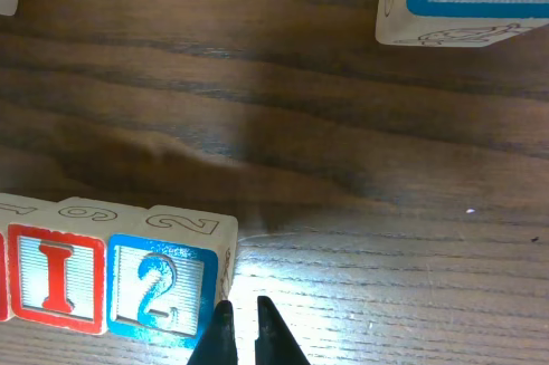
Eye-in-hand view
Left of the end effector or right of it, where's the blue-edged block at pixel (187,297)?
Left
